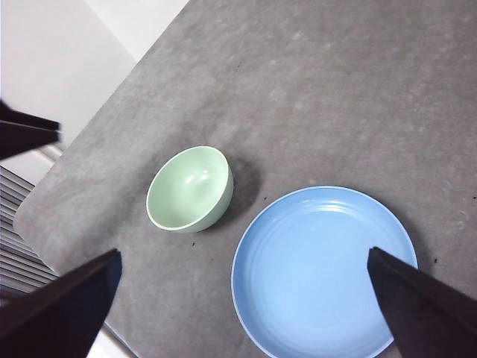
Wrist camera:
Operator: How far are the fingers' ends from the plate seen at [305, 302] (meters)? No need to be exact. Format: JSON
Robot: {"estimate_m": 0.27}
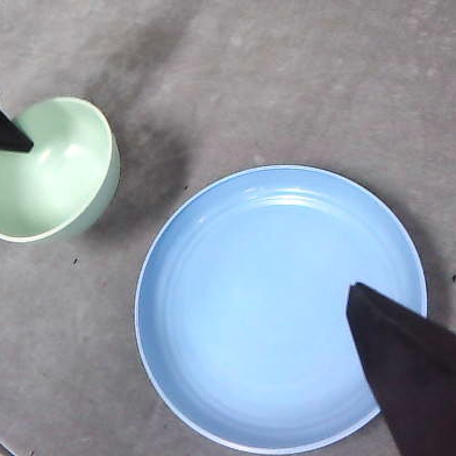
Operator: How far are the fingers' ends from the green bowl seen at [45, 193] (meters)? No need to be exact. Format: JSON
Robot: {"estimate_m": 0.37}
